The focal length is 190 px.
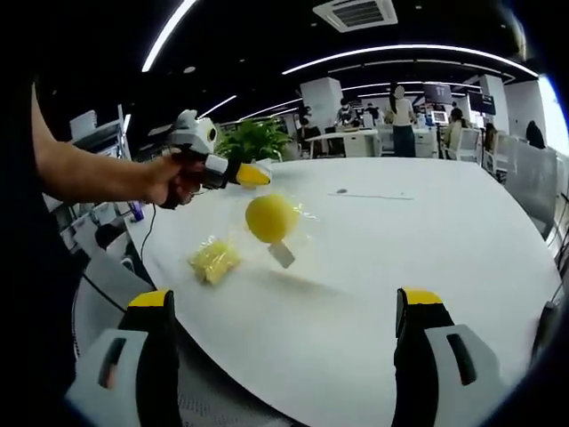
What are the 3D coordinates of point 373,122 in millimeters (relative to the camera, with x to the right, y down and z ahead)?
(2407, -2414, 4340)

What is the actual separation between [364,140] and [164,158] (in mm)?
3166

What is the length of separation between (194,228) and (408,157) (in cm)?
272.7

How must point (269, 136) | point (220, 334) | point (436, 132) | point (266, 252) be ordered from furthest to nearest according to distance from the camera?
point (436, 132), point (269, 136), point (266, 252), point (220, 334)

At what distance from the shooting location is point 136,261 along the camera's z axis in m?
0.861

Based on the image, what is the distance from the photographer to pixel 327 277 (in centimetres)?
29.5

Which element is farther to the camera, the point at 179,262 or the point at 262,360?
the point at 179,262

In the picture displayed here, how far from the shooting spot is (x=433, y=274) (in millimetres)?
222

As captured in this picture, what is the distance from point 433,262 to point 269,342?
0.293 metres

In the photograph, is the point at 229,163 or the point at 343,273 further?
the point at 343,273

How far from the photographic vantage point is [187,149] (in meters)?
0.252

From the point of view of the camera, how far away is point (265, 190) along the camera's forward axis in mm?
838

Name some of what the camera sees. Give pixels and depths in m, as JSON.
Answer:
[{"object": "round yellow silicone ball", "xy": [270, 218], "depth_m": 0.264}, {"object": "white table", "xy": [427, 240], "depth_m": 0.296}]

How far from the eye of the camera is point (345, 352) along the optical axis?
6.58 inches

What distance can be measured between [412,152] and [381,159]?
1784 millimetres

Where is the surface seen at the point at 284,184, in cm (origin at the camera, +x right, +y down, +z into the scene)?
(-0.5, -11.9, 86.2)

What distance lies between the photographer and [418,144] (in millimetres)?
2275

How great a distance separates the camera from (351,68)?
3.882 m
